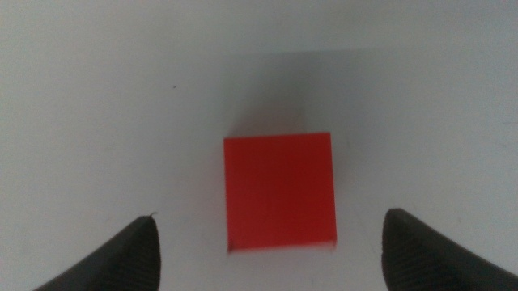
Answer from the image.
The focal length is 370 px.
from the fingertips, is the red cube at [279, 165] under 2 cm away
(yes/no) no
